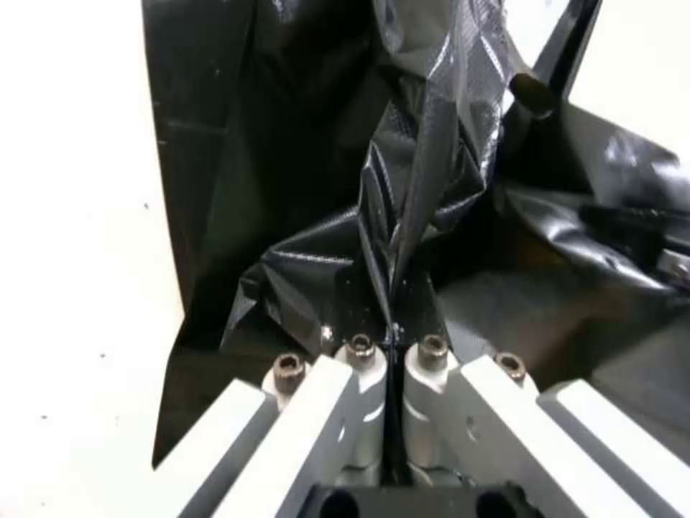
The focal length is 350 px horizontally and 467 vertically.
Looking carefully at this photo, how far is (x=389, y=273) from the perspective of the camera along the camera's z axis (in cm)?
8.8

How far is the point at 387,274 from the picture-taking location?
3.48 inches

